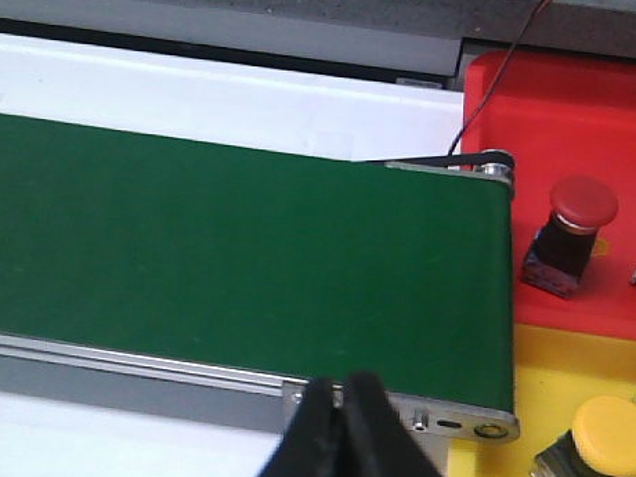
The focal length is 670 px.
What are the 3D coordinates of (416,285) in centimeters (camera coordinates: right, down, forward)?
(5.2, 2.5, 35.6)

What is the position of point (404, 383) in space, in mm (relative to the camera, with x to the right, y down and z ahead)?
(41, 69, 321)

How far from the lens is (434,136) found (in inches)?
20.84

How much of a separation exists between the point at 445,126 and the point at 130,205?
26.4 centimetres

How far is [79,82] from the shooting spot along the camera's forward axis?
572 mm

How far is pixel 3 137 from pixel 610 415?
14.75 inches

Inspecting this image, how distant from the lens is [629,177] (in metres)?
0.497

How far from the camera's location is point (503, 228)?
1.248ft

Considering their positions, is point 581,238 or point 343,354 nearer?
point 343,354

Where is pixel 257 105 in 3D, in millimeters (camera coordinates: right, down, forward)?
(-49, -108, 553)

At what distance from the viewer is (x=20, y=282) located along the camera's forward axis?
35.9cm

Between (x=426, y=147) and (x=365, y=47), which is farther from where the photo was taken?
(x=365, y=47)

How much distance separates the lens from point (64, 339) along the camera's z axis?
33.8cm

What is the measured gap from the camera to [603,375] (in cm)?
39.2

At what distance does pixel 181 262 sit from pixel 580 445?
0.217m

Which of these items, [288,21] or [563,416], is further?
[288,21]

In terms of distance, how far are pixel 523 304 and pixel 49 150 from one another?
12.11 inches

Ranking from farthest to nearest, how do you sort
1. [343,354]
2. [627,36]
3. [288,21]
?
[288,21], [627,36], [343,354]

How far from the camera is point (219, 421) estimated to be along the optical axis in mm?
385

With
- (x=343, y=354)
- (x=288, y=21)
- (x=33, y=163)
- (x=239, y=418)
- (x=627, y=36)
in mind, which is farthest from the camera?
(x=288, y=21)

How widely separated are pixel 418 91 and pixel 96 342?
1.127 feet

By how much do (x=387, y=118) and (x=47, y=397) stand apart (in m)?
0.319

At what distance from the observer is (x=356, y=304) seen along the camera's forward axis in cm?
34.9
